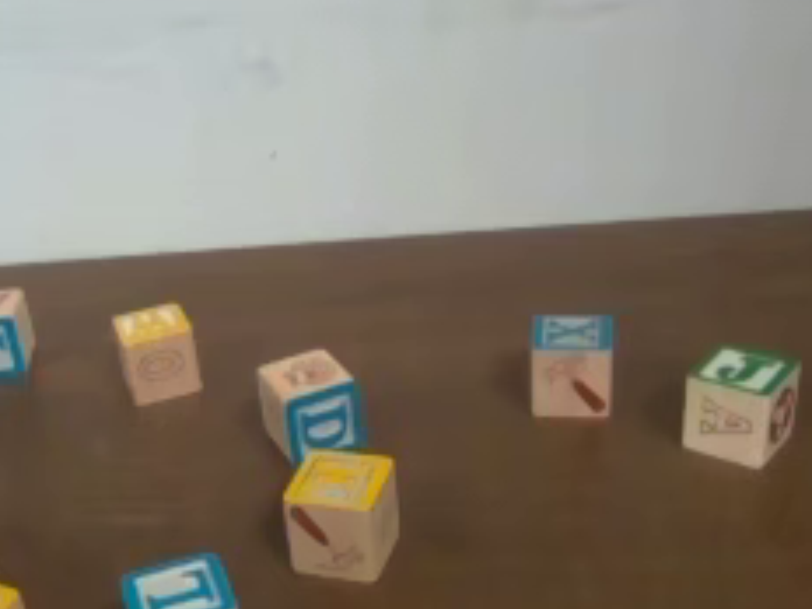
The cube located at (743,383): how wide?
1.4 in

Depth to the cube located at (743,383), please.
16.1 in

